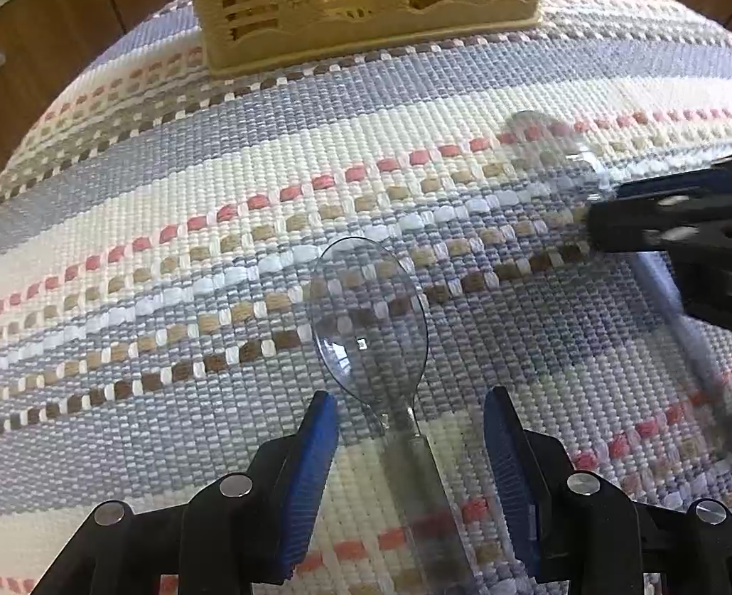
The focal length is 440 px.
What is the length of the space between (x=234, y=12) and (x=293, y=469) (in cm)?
18.6

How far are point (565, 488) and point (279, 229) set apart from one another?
0.13m

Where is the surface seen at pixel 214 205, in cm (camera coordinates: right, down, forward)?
(-6.1, -3.6, 16.3)

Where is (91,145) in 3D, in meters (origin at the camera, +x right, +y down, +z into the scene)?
(-0.146, -0.078, 0.186)

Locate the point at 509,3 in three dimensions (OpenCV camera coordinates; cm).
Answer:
(7.0, -15.5, 18.2)

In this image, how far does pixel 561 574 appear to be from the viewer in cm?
5.7

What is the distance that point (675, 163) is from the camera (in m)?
0.16

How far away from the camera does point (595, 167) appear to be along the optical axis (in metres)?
0.16

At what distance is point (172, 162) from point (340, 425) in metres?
0.13

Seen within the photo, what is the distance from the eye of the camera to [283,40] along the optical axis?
0.18 meters

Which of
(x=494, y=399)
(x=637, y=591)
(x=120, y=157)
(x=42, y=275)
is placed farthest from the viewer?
(x=120, y=157)

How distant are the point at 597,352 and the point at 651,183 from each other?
0.196 ft

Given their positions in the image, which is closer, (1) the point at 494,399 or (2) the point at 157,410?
(1) the point at 494,399

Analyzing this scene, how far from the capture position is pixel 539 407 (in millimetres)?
126

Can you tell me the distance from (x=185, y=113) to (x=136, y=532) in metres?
0.18

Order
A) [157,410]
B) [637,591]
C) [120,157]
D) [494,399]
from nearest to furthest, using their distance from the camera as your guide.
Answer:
[637,591], [494,399], [157,410], [120,157]

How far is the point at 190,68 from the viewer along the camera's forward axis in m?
0.20

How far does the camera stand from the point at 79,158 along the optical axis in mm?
183

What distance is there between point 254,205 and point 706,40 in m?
0.32

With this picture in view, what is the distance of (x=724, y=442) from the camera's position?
113mm

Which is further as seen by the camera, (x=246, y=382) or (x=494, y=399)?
(x=246, y=382)

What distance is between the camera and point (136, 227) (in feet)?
0.54
